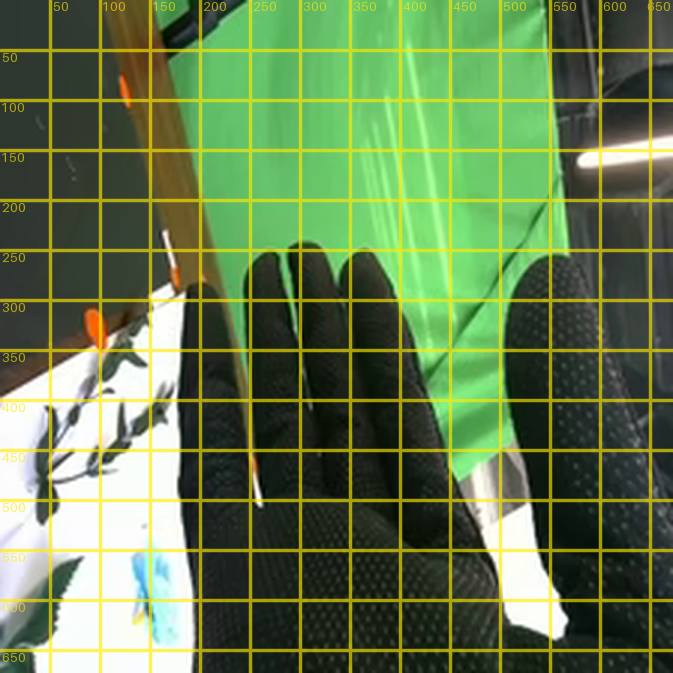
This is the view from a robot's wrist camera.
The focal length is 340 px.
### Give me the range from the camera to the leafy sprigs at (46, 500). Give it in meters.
0.186 metres.

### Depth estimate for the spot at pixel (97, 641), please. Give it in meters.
0.199 metres.

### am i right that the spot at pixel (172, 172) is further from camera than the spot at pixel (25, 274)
Yes.

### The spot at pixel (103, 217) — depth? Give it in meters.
0.271 metres.

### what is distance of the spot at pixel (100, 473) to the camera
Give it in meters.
0.223 metres.

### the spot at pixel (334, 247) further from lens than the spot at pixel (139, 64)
Yes.

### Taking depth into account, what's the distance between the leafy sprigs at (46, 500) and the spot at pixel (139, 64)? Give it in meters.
0.291 metres.

